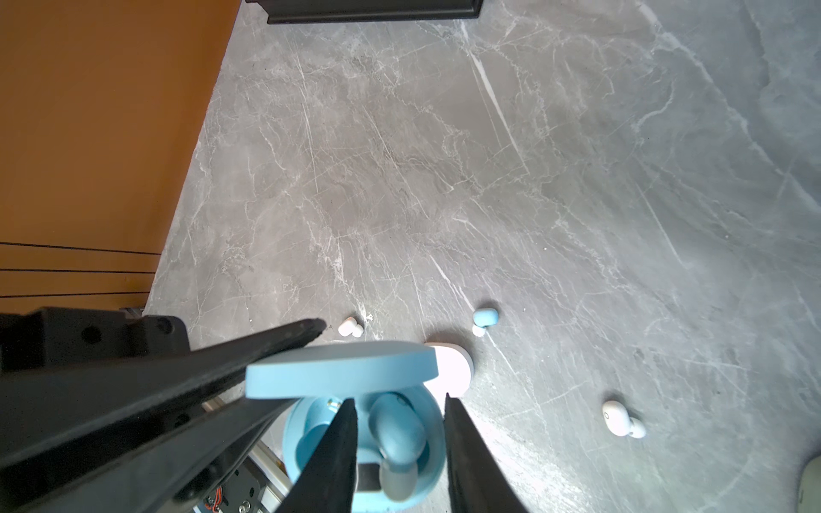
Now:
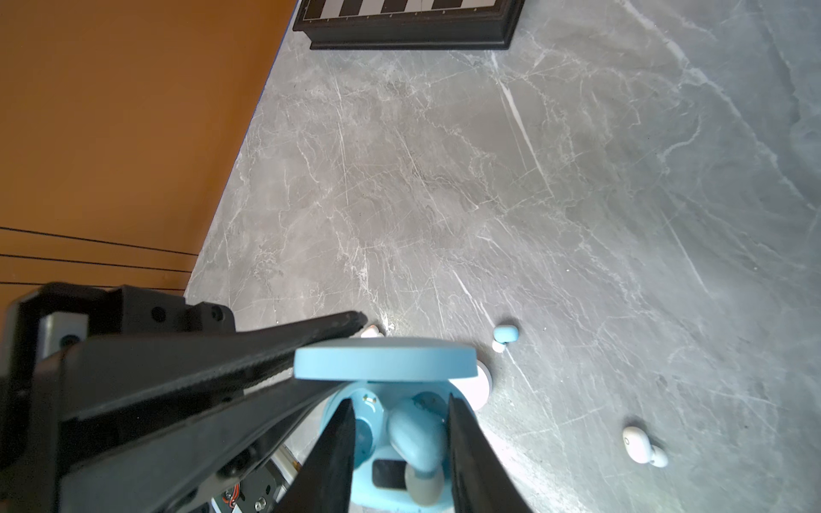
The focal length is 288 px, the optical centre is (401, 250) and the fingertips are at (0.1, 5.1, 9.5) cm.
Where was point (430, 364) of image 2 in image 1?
[391, 371]
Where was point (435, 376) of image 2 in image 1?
[397, 384]
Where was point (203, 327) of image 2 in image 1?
[147, 344]
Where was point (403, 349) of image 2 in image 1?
[361, 359]
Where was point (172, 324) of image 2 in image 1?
[109, 343]
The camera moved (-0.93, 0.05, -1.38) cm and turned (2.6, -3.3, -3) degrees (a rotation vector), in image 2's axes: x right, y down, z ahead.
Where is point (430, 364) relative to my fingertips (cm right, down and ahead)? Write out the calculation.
In image 1: (391, 371)
Lens distortion: small
Corrected for the turn = (391, 371) rotated by (-2.6, 3.3, 3) degrees = (401, 386)
Shift in x = 401 - 430 = -29 px
Pixels from centre = 401 - 401 = 0 px
Depth = (focal length * move right - pixels from centre * move ahead) / shift = (288 * (-0.93) - 0 * (-1.38)) / (-29) = (-267.84 - 0) / (-29) = -267.84 / (-29) = 9.2 cm
Right of the camera ~ 0.9 cm
Down from the camera ~ 3.4 cm
Offset = (right, down, depth) - fingertips = (0.9, 3.4, 9.2) - (0.1, 5.1, 9.5) = (0.8, -1.7, -0.3) cm
Would closing now pinch that exact spot? maybe
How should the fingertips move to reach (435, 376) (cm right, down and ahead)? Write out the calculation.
In image 1: (397, 384)
Lens distortion: small
Corrected for the turn = (397, 384) rotated by (-2.6, 3.3, 3) degrees = (406, 400)
Shift in x = 406 - 435 = -29 px
Pixels from centre = 406 - 401 = 5 px
Depth = (focal length * move right - pixels from centre * move ahead) / shift = (288 * (-0.93) - 5 * (-1.38)) / (-29) = (-267.84 - (-6.9)) / (-29) = -260.94 / (-29) = 9.0 cm
Right of the camera ~ 1.0 cm
Down from the camera ~ 3.7 cm
Offset = (right, down, depth) - fingertips = (1.0, 3.7, 9.0) - (0.1, 5.1, 9.5) = (0.9, -1.4, -0.5) cm
Would closing now pinch that exact spot? maybe
